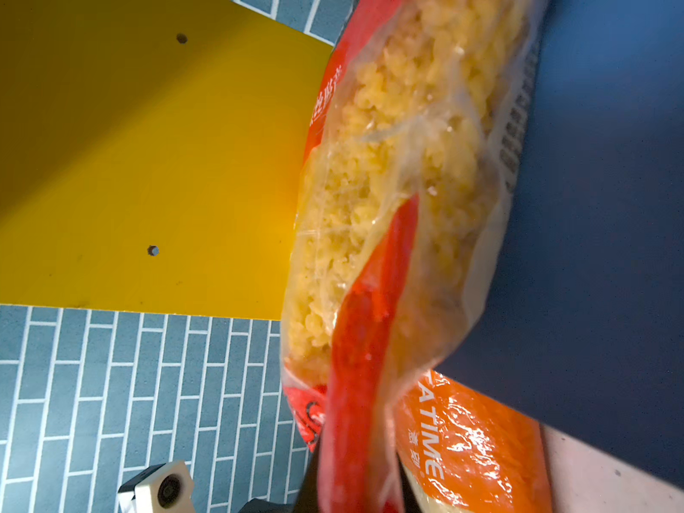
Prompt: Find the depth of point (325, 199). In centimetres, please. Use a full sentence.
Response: As far as I can tell, point (325, 199) is 11.8 cm from the camera.

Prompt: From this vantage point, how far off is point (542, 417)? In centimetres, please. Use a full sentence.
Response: Point (542, 417) appears at a camera distance of 7.8 cm.

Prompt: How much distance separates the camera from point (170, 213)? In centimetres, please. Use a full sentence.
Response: The camera is separated from point (170, 213) by 18.5 cm.

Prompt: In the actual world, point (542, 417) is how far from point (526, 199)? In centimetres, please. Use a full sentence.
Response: The 3D distance between point (542, 417) and point (526, 199) comes to 6.1 cm.

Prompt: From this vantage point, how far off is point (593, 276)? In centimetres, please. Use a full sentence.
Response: The range from the camera to point (593, 276) is 7.2 cm.

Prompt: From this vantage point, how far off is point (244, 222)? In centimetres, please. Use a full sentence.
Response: Looking through the camera, point (244, 222) is about 20.0 cm away.

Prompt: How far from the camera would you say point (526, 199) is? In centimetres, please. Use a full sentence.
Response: The distance from the camera to point (526, 199) is 9.1 cm.

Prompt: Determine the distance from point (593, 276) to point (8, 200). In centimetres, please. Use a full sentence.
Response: The actual distance between point (593, 276) and point (8, 200) is close to 25.7 cm.

